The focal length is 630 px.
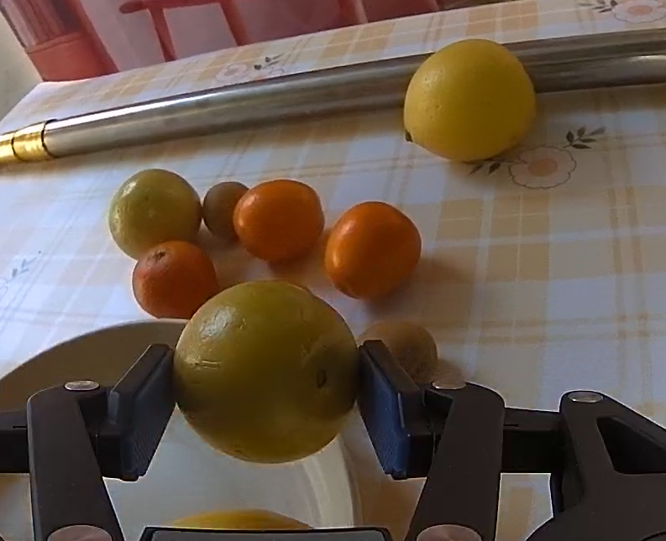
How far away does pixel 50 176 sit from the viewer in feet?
1.414

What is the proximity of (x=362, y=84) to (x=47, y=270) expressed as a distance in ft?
0.699

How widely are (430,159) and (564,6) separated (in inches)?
6.97

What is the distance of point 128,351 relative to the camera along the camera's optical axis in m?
0.241

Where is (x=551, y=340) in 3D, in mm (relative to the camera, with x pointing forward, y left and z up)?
(216, -79, -26)

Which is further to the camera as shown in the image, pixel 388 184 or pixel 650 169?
pixel 388 184

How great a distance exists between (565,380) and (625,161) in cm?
11.6

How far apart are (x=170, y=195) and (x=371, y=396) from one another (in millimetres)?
199

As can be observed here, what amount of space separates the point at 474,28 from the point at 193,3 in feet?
1.848

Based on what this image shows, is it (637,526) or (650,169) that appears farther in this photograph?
(650,169)

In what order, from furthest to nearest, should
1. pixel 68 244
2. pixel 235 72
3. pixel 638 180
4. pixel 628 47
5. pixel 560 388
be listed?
pixel 235 72 > pixel 68 244 > pixel 628 47 > pixel 638 180 > pixel 560 388

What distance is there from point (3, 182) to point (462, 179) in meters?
0.368

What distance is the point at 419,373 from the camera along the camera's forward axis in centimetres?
21.1

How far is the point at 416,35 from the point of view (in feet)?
1.336

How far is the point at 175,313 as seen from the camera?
10.60 inches

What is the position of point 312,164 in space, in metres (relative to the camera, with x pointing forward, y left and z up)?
(0.336, 0.011, 0.057)

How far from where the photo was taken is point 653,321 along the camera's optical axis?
0.204m

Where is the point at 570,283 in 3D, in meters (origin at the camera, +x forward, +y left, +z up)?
(0.229, -0.091, -0.006)

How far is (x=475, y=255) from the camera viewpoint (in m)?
0.255

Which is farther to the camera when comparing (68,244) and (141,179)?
(68,244)

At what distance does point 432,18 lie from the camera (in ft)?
1.382

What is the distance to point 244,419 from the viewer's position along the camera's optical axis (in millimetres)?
125

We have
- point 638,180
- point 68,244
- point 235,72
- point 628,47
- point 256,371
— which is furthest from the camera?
point 235,72
